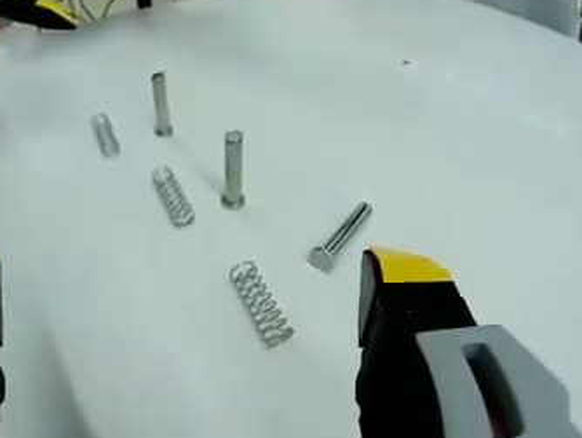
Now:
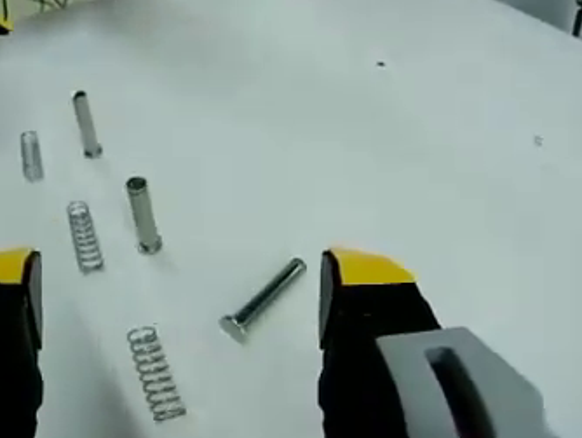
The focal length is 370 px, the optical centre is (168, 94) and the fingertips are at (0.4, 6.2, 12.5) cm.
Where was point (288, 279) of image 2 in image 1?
[359, 219]
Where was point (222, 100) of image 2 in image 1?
[274, 89]
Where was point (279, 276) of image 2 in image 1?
[351, 217]
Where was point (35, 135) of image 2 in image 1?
[106, 117]
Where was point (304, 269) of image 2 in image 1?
[370, 212]
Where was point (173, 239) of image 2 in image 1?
[253, 196]
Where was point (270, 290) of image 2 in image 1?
[348, 227]
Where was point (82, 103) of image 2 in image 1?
[160, 83]
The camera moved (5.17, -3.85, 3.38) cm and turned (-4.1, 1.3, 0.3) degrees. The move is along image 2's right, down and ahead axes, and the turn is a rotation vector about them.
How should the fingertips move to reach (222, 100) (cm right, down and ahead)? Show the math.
Match in image 1: (274, 89)
Lens distortion: too large to triangulate
Depth by eye ~ 35.8 cm
Right of the camera = (x - centre x) * depth / focal length = (222 - 168) * 35.8 / 370 = 5.2 cm
Down from the camera = (y - centre y) * depth / focal length = (100 - 94) * 35.8 / 370 = 0.6 cm
Offset = (right, down, depth) - fingertips = (5.2, 0.6, 35.8) - (0.4, 6.2, 12.5) = (4.8, -5.6, 23.3) cm
If I closed now, would that point be between the fingertips? no
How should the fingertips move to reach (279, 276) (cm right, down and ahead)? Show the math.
Match in image 1: (351, 217)
Lens distortion: significant, but it mostly cancels in the depth
Corrected for the turn = (351, 217) rotated by (4.1, -1.3, -0.3) degrees = (338, 186)
Shift in y = 186 - 276 = -90 px
Pixels from centre = 186 - 94 = 92 px
Depth = (focal length * move down - pixels from centre * move ahead) / shift = (370 * (-3.85) - 92 * 3.38) / (-90) = (-1424.5 - 310.96) / (-90) = -1735.46 / (-90) = 19.3 cm
Right of the camera ~ 6.6 cm
Down from the camera ~ 10.8 cm
Offset = (right, down, depth) - fingertips = (6.6, 10.8, 19.3) - (0.4, 6.2, 12.5) = (6.2, 4.6, 6.8) cm
If I closed now, would that point be between the fingertips? no
